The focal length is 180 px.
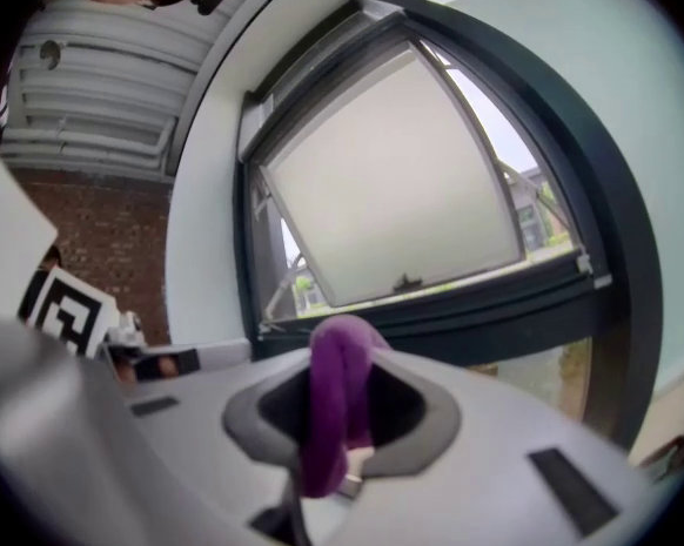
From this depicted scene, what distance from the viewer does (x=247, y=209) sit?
2.008ft

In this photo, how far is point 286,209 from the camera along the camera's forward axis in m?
0.742

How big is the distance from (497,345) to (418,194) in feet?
1.461

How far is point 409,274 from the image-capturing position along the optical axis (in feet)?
1.919

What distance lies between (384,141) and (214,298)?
74.0 centimetres

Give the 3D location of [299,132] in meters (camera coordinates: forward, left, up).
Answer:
(0.556, 0.167, 0.538)

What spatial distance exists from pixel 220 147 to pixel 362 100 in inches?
25.59

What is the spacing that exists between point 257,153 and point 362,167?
0.458m

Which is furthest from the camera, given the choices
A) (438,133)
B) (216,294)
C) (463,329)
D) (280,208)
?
(280,208)

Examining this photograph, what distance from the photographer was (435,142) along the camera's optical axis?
392 mm

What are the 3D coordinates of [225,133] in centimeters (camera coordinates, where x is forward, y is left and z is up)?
(62.8, 57.5, 67.4)

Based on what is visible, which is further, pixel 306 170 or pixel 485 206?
pixel 306 170

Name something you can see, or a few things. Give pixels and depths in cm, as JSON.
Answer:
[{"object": "purple cloth", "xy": [336, 409], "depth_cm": 7.8}]

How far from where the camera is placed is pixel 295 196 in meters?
0.700

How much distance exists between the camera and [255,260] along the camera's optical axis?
58.9cm

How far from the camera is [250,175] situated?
0.646 meters

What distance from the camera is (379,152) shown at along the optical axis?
47.9cm

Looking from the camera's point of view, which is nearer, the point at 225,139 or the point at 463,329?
the point at 463,329
